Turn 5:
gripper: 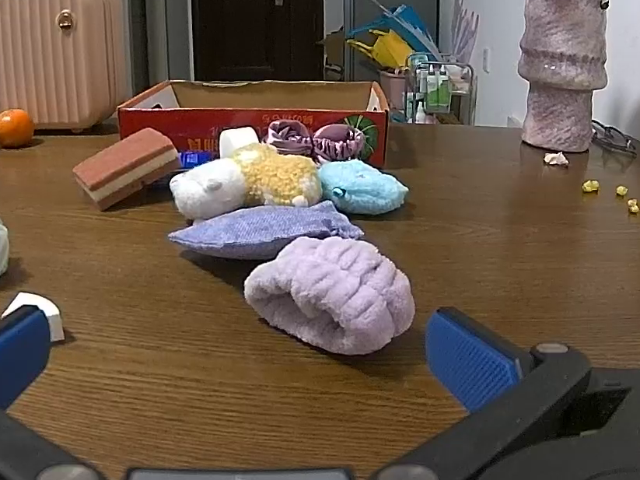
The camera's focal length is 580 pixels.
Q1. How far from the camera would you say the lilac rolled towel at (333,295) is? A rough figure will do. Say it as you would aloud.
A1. Thirty-one centimetres

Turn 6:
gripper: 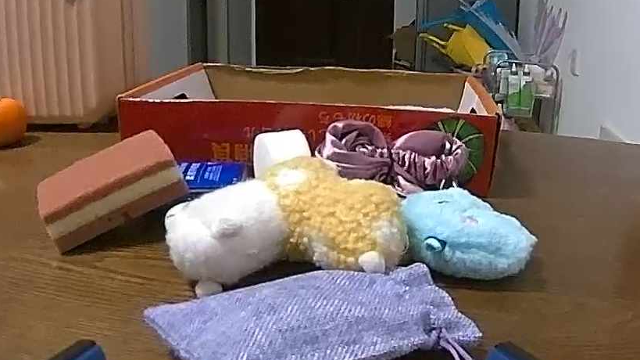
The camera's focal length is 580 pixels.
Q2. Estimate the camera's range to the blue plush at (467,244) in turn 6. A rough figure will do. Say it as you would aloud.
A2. Thirty-two centimetres

